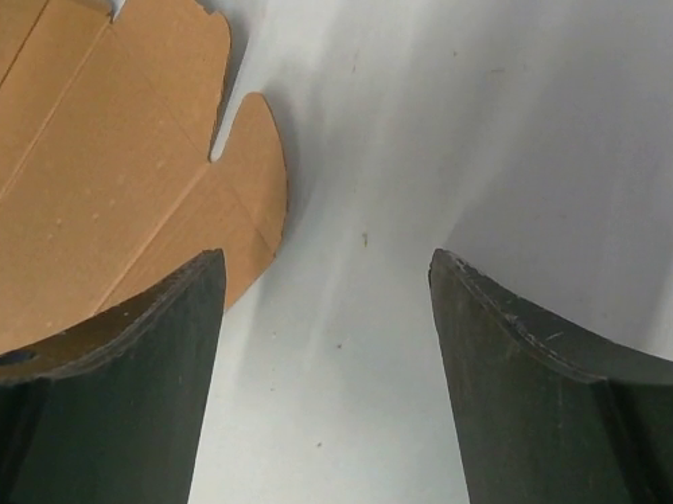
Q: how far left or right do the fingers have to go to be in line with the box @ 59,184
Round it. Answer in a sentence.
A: Taken left-right from the claw, the box @ 59,184 is located 5in left.
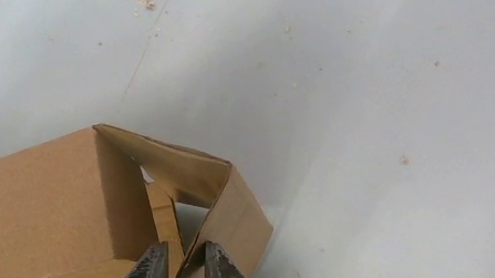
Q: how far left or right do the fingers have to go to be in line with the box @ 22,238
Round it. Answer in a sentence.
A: Taken left-right from the claw, the box @ 22,238 is located 2in left.
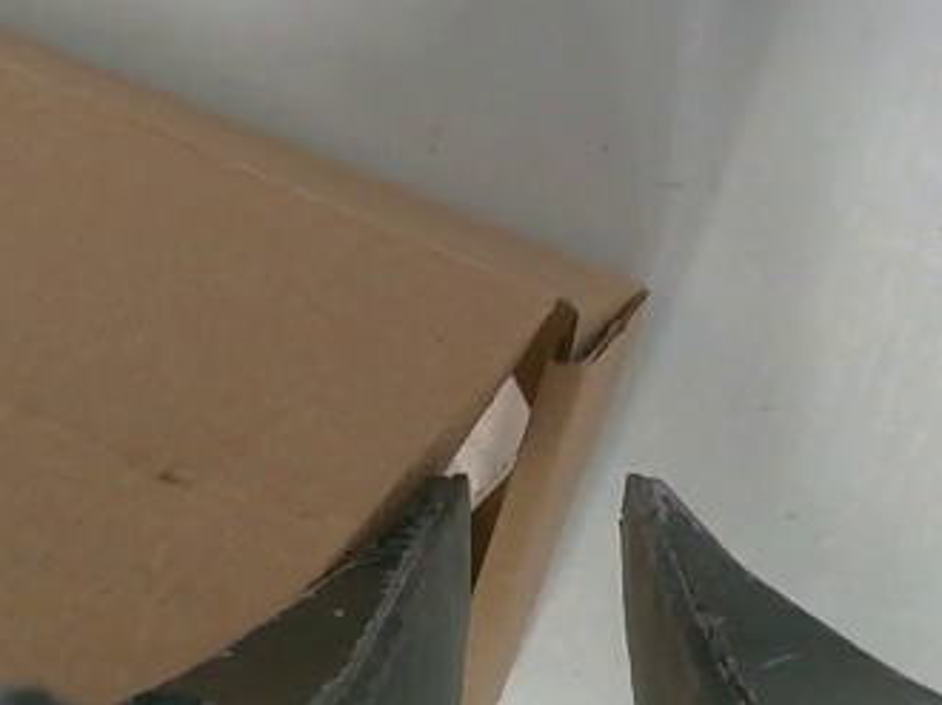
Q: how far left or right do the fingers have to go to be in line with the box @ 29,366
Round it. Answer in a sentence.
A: Taken left-right from the claw, the box @ 29,366 is located 3in left.
